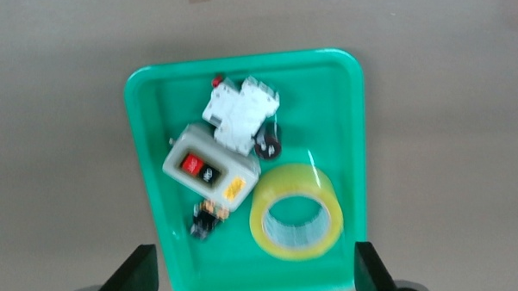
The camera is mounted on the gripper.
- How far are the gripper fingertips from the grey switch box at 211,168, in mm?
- Approx. 211 mm.
